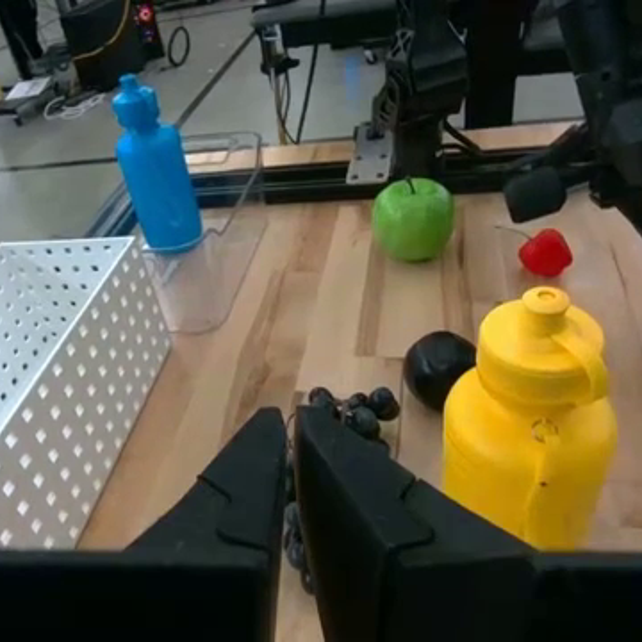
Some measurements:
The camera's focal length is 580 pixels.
<question>Pushing the yellow bottle at (x=530, y=419) leftward: does that bring it nearer the image centre?</question>
<answer>yes</answer>
<question>Calling sorted(objects, key=lambda o: o.y) on pixel coordinates with y pointing down, which is last, the yellow bottle at (x=530, y=419) or the green apple?</question>
<answer>the yellow bottle</answer>
<question>When rendering a z-buffer whose values increase with distance from the camera, which has the smaller value, the yellow bottle at (x=530, y=419) or the green apple?</question>
<answer>the yellow bottle</answer>
